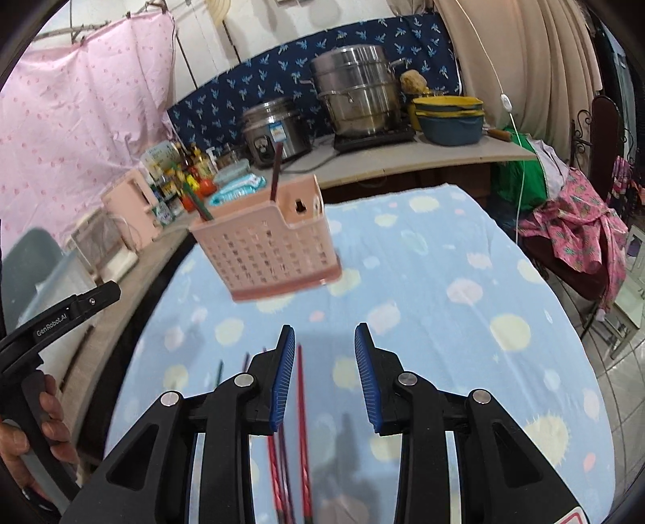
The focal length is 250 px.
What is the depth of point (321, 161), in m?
0.797
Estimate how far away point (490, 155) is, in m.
0.529
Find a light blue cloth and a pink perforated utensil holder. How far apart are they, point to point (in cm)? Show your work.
Light blue cloth: pixel (442, 288), depth ≈ 30.1 cm
Pink perforated utensil holder: pixel (267, 248), depth ≈ 33.1 cm
Offset in the image plane ≈ 23.7 cm
Depth offset = 33.1 − 30.1 = 3.0 cm
Distance = √(offset in the image plane² + depth offset²) = √(23.7² + 3.0²) = 23.9 cm
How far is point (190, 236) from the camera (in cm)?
68.1
